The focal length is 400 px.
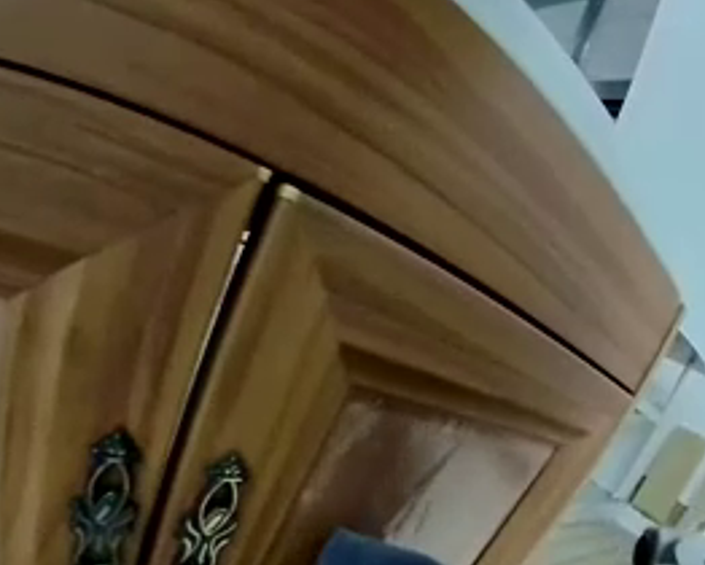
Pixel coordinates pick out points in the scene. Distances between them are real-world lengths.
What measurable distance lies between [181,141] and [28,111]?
0.035 meters

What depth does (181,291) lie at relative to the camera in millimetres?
99

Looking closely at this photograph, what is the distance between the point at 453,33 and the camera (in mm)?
120

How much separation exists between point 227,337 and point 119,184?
0.047 meters

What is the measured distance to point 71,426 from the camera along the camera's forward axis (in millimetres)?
90

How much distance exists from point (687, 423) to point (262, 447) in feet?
7.841

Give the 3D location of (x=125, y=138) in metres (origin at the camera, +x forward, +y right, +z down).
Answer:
(0.086, -0.050, -0.035)

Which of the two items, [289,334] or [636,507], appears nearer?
[289,334]

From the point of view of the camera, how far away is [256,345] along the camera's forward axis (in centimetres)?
11.1

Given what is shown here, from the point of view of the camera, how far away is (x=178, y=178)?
9.4 cm

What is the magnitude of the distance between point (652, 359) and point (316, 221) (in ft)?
0.864

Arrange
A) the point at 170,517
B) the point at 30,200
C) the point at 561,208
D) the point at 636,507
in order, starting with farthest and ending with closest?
the point at 636,507
the point at 561,208
the point at 170,517
the point at 30,200

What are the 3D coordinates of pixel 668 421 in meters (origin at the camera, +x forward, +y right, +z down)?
(1.659, 1.569, 0.579)

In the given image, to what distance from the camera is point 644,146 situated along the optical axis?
2.469m

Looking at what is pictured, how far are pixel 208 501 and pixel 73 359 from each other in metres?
0.062

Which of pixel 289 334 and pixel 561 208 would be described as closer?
pixel 289 334

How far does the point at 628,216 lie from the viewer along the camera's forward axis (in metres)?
0.187

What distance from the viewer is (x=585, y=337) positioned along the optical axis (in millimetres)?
193

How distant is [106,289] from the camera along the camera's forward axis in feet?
0.296

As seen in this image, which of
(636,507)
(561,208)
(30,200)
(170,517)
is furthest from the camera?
(636,507)

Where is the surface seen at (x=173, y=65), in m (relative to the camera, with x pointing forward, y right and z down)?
(0.088, -0.039, -0.051)

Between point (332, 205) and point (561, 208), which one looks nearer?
point (332, 205)

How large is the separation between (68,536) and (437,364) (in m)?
0.139
